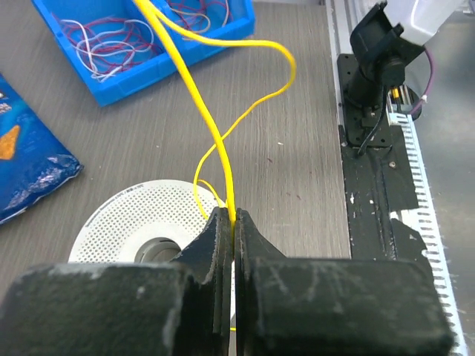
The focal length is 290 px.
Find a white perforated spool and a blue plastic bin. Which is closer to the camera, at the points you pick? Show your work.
White perforated spool: pixel (149, 211), depth ≈ 34.5 cm
Blue plastic bin: pixel (128, 81), depth ≈ 45.7 cm
Depths: 34.5 < 45.7
Answer: white perforated spool
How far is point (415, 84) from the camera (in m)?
0.525
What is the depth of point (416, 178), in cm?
44.3
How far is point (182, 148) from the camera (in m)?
0.459
